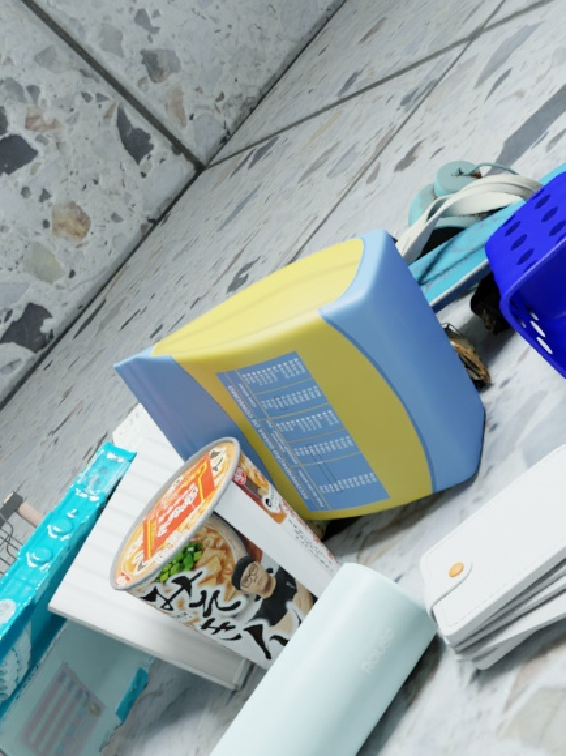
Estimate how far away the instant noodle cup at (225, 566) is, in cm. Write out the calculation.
Opposite edges: (148, 503), (309, 613)
True span ≈ 12.9 cm
Apparent span = sqrt((309 - 148)^2 + (613 - 503)^2) = 195 px
Focal length ≈ 1200 px
Depth = focal length * true span / apparent span = 1200 * 12.9 / 195 = 79.4 cm
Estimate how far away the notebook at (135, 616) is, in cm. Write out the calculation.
Opposite edges: (144, 411), (65, 617)
True span ≈ 16.3 cm
Apparent span = sqrt((144 - 65)^2 + (617 - 411)^2) = 221 px
Depth = focal length * true span / apparent span = 1200 * 16.3 / 221 = 88.5 cm
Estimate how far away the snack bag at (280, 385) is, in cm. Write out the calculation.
Opposite edges: (176, 453), (434, 309)
True span ≈ 19.7 cm
Apparent span = sqrt((434 - 176)^2 + (453 - 309)^2) = 295 px
Depth = focal length * true span / apparent span = 1200 * 19.7 / 295 = 80.1 cm
